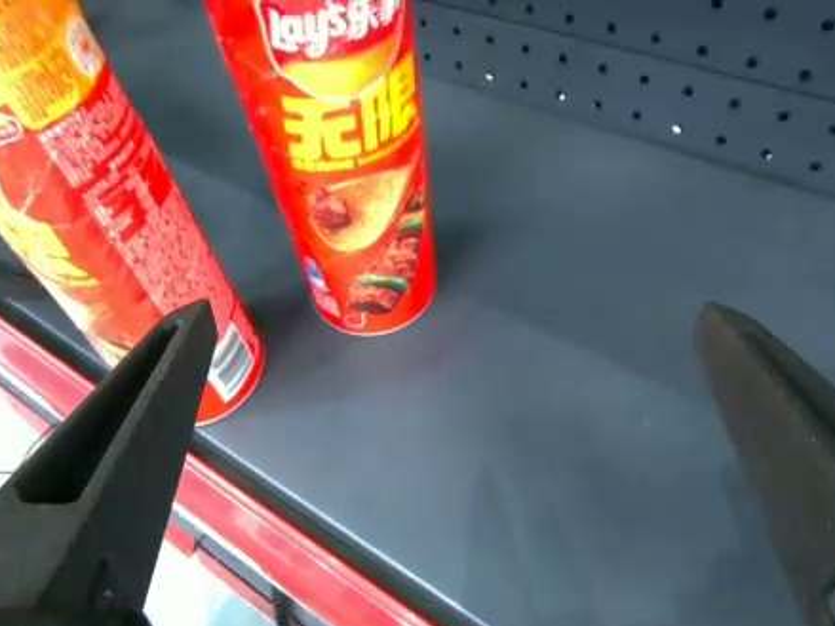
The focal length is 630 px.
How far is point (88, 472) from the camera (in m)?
0.085
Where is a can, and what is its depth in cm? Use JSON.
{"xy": [320, 54], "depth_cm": 17.7}
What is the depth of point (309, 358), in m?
0.301
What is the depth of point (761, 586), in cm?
22.4
